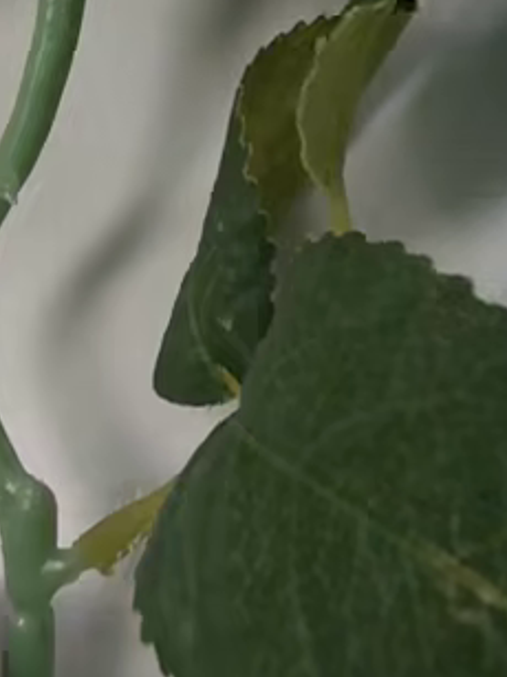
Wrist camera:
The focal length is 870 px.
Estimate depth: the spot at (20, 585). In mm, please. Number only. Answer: 98
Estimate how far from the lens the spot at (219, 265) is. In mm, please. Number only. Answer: 86
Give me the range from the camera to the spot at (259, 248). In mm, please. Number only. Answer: 85
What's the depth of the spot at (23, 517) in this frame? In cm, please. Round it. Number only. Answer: 10
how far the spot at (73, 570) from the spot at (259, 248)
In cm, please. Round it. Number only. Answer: 4
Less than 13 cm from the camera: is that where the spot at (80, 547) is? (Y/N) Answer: Y.
